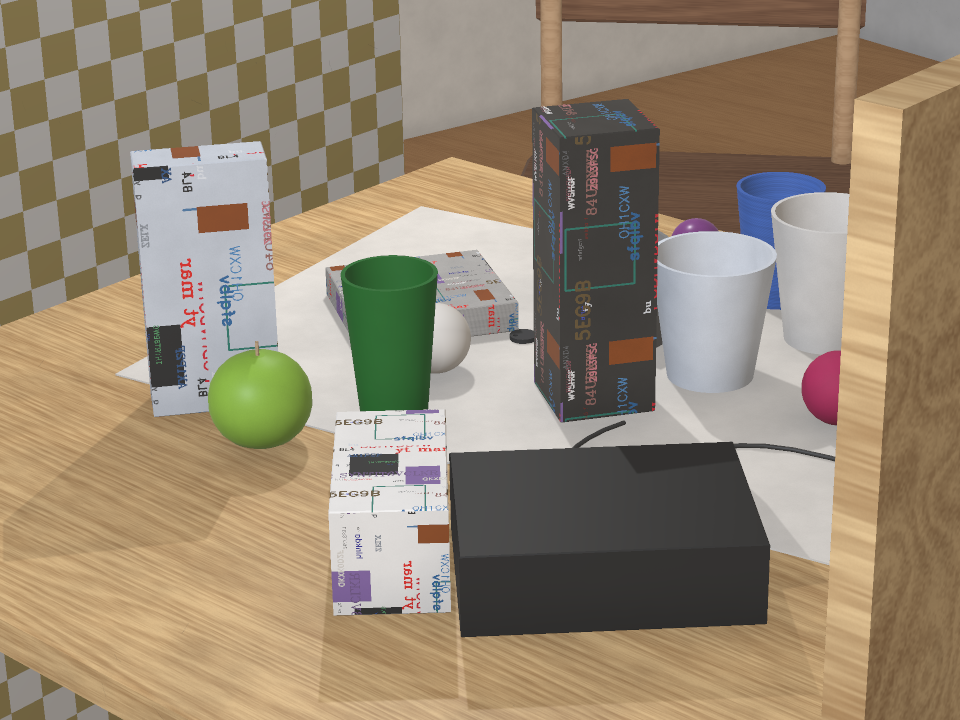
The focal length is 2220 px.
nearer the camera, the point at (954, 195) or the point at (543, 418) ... the point at (954, 195)
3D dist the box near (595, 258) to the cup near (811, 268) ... 0.20 m
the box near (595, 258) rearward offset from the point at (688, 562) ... 0.23 m
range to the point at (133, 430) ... 1.57 m
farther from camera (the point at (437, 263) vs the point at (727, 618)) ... the point at (437, 263)
